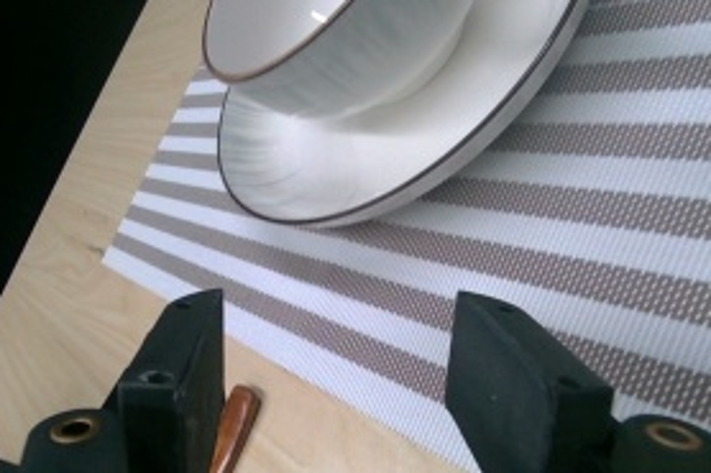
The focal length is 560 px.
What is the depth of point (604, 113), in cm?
17.6
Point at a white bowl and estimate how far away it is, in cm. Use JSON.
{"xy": [323, 52], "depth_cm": 17.5}
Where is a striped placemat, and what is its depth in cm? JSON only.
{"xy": [632, 218], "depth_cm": 15.9}
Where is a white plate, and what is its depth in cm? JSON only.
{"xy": [315, 172], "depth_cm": 25.6}
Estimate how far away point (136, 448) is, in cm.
7.3
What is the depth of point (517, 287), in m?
0.176
